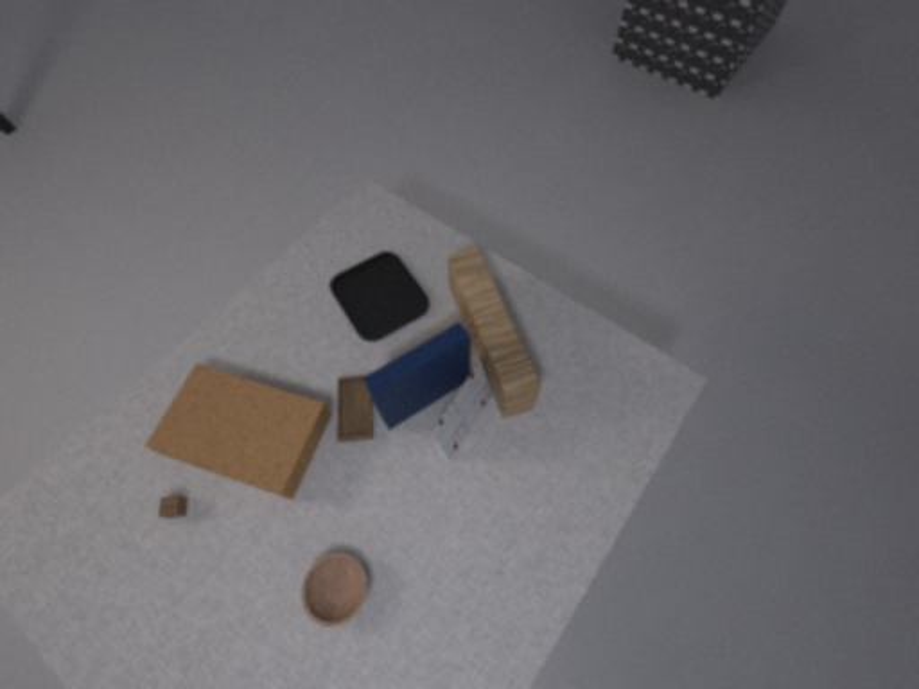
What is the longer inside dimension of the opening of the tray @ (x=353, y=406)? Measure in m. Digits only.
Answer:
0.092
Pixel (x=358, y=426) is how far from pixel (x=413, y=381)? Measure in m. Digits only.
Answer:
0.146
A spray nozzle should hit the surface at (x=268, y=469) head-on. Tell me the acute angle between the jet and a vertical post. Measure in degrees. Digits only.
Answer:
0
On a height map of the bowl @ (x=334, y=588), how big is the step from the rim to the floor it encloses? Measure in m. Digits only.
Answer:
0.021
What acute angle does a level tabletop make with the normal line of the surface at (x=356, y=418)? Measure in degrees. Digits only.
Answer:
90
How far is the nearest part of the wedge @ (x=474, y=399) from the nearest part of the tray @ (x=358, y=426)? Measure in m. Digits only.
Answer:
0.093
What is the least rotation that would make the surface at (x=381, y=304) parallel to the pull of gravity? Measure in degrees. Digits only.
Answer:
90
